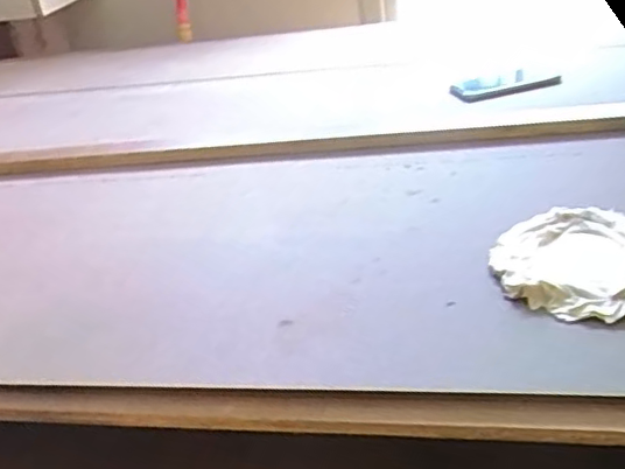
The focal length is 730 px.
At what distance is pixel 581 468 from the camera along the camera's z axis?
2.417 feet

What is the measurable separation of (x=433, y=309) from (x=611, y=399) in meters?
0.184

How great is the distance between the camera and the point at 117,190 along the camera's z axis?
1047 mm

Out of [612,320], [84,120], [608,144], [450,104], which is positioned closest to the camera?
[612,320]

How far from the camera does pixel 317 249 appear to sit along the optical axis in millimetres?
810

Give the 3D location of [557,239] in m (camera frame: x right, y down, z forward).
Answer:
(0.247, 0.005, 0.732)

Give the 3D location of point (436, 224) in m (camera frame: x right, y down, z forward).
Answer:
(0.139, -0.011, 0.817)

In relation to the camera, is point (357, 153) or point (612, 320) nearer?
point (612, 320)

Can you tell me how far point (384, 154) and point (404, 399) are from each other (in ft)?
1.590

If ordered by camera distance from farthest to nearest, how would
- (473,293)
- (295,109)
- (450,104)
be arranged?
(295,109), (450,104), (473,293)

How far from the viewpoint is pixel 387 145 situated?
39.84 inches

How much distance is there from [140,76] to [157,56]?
9.4cm

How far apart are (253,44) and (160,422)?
1.109 m

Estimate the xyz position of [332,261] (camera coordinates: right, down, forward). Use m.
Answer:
(0.022, 0.029, 0.780)

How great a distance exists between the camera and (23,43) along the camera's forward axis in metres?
2.536

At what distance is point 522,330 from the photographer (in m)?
0.630

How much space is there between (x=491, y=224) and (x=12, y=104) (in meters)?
1.308

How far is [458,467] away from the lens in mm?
780

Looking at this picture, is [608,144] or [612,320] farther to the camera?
[608,144]

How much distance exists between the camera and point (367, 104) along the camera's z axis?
1.346 metres

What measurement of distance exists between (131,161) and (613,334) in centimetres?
75.7

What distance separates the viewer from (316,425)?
58.6cm

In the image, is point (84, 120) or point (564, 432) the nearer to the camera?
point (564, 432)
